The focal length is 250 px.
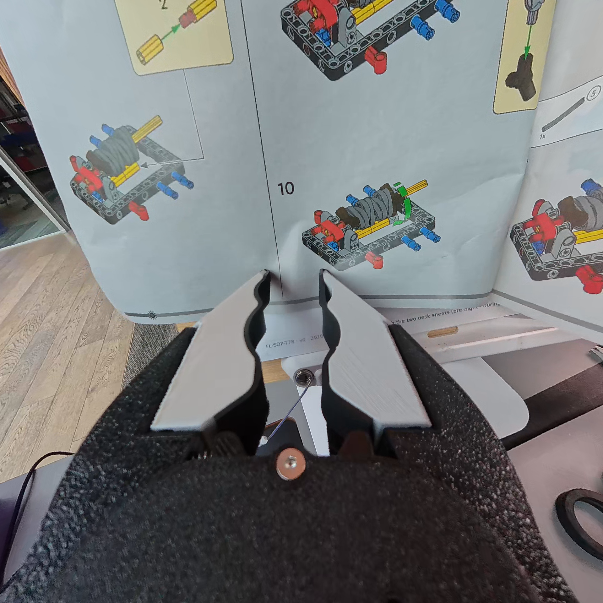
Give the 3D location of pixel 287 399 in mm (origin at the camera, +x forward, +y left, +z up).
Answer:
(320, 18, -124)

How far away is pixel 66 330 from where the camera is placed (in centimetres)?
160.5

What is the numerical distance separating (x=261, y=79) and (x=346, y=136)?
42 mm

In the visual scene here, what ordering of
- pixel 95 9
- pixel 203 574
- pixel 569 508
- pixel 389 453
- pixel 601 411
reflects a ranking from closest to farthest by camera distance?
pixel 203 574
pixel 389 453
pixel 95 9
pixel 569 508
pixel 601 411

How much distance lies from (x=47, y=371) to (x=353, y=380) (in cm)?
194.1

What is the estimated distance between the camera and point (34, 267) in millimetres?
2386

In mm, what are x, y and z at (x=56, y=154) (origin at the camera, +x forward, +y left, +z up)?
(111, 107, 64)

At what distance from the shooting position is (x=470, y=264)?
0.448 feet

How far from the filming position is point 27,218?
11.479ft

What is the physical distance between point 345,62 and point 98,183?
0.120 metres

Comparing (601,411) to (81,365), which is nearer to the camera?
(601,411)

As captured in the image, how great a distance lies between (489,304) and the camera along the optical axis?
15.0cm

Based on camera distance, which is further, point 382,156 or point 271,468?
point 382,156

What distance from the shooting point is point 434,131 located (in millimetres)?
116

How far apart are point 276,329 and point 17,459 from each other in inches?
63.12

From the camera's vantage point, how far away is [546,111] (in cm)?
11.3

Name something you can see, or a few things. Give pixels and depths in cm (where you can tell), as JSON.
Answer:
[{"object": "white stand", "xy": [473, 368], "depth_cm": 30.4}, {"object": "black ring", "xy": [580, 522]}, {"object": "open instruction booklet", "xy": [359, 137], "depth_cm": 11.6}]

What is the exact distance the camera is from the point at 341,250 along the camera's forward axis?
13.3 cm
